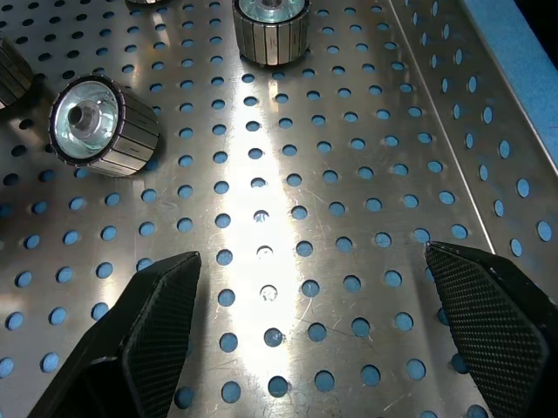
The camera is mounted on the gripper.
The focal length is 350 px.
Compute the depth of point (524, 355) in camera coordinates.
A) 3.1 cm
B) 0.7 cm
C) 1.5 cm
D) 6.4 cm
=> D
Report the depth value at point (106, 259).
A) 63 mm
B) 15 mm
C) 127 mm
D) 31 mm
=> C
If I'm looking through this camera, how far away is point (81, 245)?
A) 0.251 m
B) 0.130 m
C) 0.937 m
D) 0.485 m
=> B
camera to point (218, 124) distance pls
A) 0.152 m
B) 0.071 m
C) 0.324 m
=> A
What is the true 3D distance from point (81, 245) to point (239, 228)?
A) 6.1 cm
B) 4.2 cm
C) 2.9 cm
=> A
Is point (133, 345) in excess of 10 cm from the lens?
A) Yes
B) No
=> B
